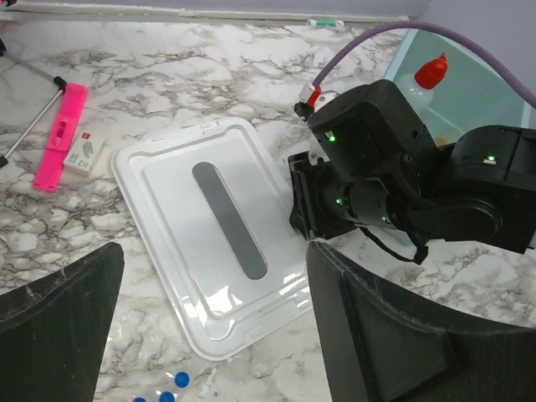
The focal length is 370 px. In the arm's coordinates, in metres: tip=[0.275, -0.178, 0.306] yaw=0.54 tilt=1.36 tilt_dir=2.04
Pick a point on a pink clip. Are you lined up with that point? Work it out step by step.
Pink clip: pixel (45, 182)
Spot straight below the gripper: (150, 340)
Error right in the image ≈ -0.139 m
Error up in the image ≈ 0.172 m
Image right, in the arm's axes = (cos(yaw), sin(yaw)) = (cos(0.54), sin(0.54)) = (0.858, 0.514)
Image up, in the arm's axes = (-sin(yaw), cos(yaw)) = (-0.514, 0.858)
Move = error right × image right + error up × image up = -0.139 × (0.858, 0.514) + 0.172 × (-0.514, 0.858) = (-0.208, 0.076) m
Goal = tip + move = (0.275, -0.178) + (-0.208, 0.076) = (0.067, -0.102) m
Length of the move = √((-0.208)² + 0.076²) = 0.221 m
Lined up (within 0.02 m)? 0.221 ≥ 0.02, so no
